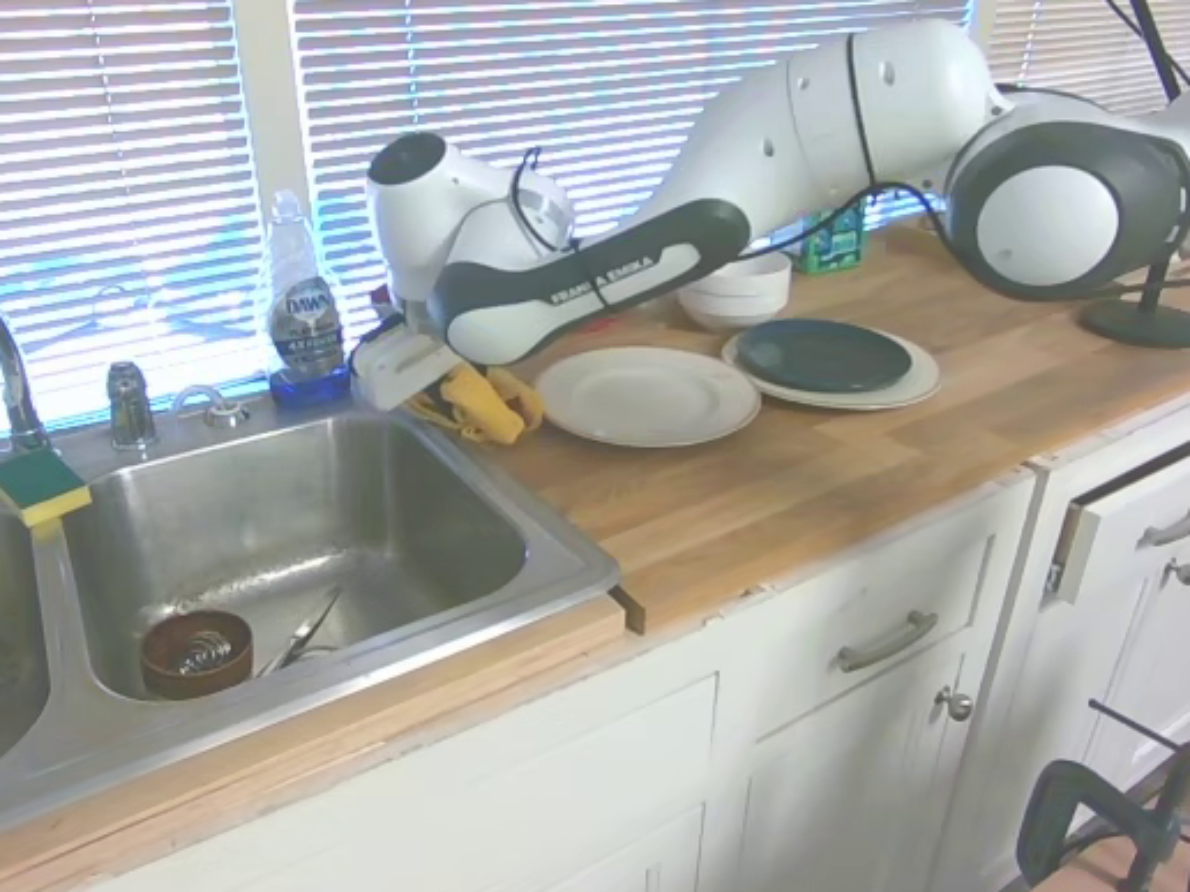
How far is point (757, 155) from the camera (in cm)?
61.5
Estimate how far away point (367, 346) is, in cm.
85.9
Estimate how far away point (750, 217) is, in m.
0.63
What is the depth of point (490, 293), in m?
0.69
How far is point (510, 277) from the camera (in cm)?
69.0
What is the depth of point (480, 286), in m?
0.69
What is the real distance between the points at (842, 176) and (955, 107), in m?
0.07
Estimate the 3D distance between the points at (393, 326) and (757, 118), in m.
0.39
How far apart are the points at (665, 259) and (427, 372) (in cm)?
33.7
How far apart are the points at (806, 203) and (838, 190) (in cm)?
2.6
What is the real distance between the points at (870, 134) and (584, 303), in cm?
22.3
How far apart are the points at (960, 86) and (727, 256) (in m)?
0.17
